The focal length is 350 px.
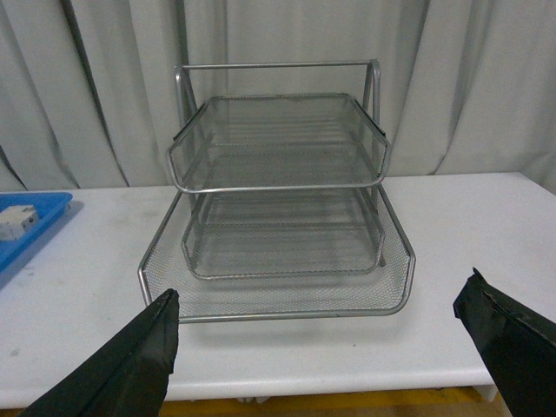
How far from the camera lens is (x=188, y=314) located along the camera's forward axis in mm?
386

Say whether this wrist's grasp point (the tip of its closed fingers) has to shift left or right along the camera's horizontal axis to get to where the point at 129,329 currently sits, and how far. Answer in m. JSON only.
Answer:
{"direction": "left", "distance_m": 0.043}

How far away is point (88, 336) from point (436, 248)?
1.665 feet

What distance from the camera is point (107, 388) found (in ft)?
0.213

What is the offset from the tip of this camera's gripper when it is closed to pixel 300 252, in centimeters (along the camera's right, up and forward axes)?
(2.6, -4.0, 44.4)

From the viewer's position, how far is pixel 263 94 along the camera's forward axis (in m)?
0.648

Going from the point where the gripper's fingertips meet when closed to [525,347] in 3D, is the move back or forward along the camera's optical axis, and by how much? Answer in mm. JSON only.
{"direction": "back", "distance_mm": 24}

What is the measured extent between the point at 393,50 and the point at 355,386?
547mm

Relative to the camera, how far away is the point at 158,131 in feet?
2.130

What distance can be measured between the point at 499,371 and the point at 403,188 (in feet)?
2.187

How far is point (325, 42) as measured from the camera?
60.0 cm

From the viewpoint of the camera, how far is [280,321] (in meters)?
0.428

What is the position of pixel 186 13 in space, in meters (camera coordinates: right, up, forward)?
(-0.149, 0.322, 0.554)

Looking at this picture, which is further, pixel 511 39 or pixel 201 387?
pixel 511 39

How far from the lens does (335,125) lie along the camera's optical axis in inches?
26.94

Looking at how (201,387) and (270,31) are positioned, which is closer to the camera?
(201,387)

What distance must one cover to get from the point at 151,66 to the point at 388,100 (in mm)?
435

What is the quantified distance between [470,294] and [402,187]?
662 millimetres

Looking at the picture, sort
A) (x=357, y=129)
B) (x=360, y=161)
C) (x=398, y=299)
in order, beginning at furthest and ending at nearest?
(x=357, y=129) → (x=360, y=161) → (x=398, y=299)

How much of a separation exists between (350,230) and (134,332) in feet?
1.747

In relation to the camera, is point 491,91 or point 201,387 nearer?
point 201,387

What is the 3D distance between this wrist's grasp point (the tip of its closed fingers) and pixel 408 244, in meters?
0.270

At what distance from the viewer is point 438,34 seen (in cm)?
59.4

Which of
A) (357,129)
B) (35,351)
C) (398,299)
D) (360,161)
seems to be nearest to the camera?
(398,299)

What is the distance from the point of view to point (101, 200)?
0.703 meters

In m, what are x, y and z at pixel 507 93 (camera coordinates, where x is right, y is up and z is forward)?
(0.428, 0.223, 0.640)

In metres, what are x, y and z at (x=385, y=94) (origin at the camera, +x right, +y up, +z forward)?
(0.202, 0.224, 0.653)
